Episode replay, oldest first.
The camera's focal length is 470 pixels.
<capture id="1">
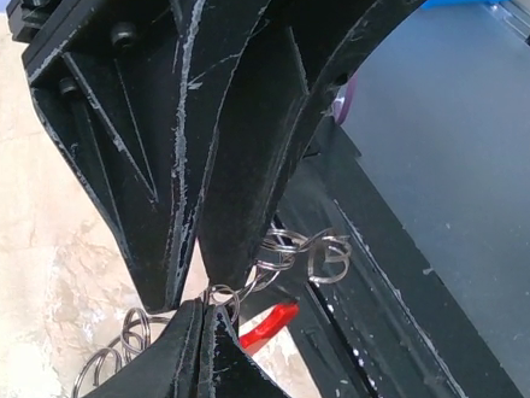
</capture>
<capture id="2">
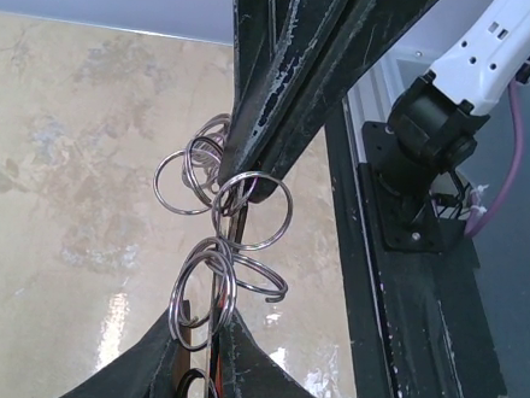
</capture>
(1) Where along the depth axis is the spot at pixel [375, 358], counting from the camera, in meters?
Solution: 0.460 meters or so.
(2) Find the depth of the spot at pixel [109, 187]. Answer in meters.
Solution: Estimated at 0.514 meters.
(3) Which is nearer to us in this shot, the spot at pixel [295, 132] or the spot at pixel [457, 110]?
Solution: The spot at pixel [295, 132] is closer to the camera.
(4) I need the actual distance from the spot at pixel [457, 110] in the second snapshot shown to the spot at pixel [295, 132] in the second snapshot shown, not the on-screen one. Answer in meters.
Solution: I get 0.388 meters.
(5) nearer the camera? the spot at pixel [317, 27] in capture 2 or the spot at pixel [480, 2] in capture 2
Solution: Looks like the spot at pixel [317, 27] in capture 2.
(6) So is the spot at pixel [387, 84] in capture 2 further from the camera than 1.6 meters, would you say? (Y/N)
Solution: N
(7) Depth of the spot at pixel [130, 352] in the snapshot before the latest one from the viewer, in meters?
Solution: I'd estimate 0.326 meters.
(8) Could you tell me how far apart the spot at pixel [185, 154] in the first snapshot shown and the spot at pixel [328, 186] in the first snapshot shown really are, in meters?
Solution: It comes to 0.371 meters.
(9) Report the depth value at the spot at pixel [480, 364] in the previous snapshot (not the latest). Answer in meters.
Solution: 0.380 meters or so.
